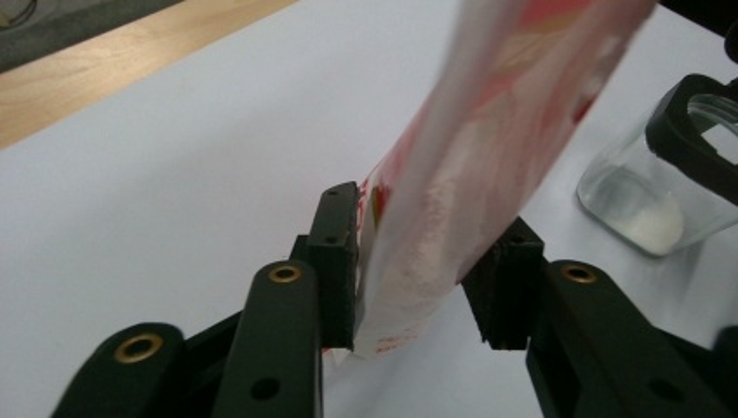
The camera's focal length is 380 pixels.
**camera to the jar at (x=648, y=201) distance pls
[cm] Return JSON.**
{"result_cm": 22.7}

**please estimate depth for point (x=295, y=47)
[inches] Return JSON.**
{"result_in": 11.7}

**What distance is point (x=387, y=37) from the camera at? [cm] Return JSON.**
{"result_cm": 32.3}

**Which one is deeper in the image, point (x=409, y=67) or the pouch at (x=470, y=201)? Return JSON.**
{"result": "point (x=409, y=67)"}

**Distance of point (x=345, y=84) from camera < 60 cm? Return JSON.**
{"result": true}

